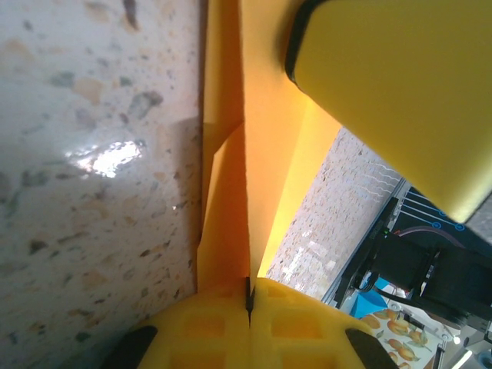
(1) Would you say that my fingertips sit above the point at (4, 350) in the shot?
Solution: yes
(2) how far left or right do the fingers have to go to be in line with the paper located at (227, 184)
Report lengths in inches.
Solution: 0.2 left
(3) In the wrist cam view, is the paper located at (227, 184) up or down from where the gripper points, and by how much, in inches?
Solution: 1.7 up
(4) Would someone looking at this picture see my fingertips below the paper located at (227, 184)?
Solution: yes
